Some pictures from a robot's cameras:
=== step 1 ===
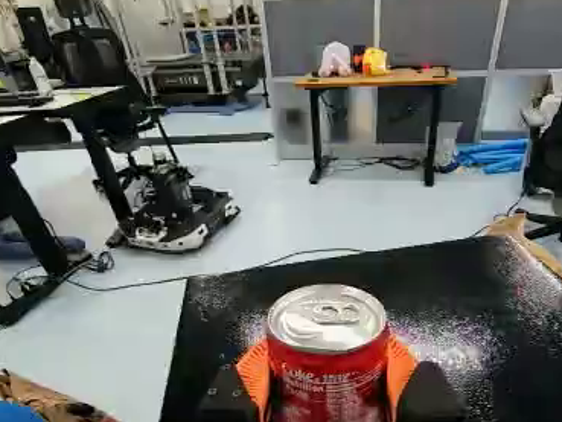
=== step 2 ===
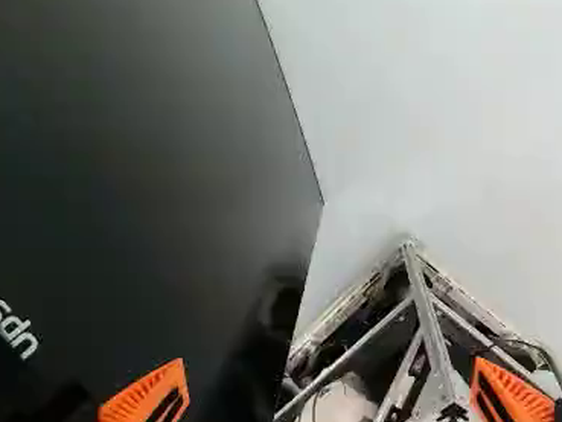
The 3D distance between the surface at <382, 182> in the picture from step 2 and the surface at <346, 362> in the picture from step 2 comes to 0.41m.
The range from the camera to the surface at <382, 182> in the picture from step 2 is 0.84m.
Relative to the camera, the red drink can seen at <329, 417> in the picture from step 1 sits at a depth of 0.15m.
